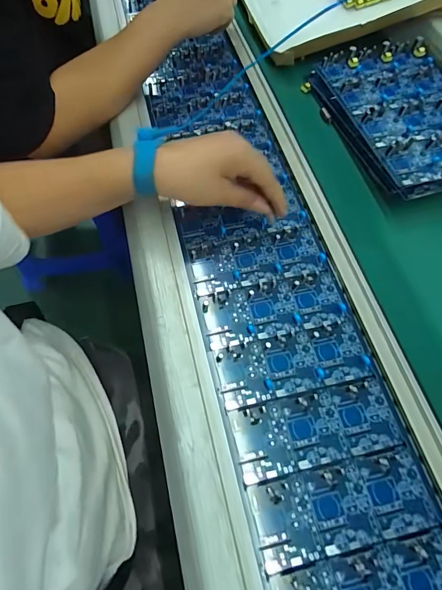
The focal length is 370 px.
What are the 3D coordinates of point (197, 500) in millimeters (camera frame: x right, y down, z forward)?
(-21, 139, 302)

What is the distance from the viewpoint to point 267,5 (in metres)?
0.47

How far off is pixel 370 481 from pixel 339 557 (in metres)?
0.05

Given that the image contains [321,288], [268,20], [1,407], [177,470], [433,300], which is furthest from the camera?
[268,20]

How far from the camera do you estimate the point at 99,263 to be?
0.94 meters

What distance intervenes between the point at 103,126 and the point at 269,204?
0.23 m

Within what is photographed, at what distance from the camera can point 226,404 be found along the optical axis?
332mm

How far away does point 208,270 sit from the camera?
36.3 centimetres

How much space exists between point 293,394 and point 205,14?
1.331 feet

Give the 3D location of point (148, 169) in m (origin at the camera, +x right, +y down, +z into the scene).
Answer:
(-0.065, -0.112, 0.303)

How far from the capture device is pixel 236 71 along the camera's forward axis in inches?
17.89

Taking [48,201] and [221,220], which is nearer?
[48,201]

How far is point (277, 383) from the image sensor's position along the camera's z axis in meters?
0.34

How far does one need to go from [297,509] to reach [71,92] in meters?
0.44

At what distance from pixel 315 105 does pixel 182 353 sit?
339 millimetres

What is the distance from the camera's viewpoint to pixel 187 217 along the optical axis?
1.237 ft

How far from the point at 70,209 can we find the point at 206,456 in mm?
237

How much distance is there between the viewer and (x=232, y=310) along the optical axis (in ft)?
1.16

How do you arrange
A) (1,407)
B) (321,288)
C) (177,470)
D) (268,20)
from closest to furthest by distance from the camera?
(1,407)
(177,470)
(321,288)
(268,20)

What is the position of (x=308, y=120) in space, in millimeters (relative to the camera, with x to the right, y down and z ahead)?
(109, -223, 441)

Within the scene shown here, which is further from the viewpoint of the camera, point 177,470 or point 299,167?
point 299,167

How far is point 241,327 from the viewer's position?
0.35 meters
